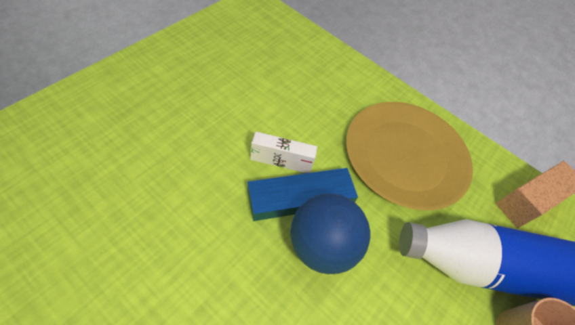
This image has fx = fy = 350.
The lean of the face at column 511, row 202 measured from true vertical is 0 degrees.
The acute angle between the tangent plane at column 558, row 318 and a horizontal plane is 89 degrees.
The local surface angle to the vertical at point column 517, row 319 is 1 degree.
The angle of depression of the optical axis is 57 degrees.
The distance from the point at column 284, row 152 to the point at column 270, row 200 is 5.0 cm.
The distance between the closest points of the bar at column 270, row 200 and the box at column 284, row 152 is 0.8 cm.
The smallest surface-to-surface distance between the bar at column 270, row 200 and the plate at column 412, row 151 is 1.0 cm.
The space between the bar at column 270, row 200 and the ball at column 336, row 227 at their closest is 0.5 cm.
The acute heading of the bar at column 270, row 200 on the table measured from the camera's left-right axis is 13 degrees.
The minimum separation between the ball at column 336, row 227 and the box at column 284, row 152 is 4.3 cm.
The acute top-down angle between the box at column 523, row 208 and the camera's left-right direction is 29 degrees.
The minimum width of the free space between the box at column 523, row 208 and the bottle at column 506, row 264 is 2.1 cm.
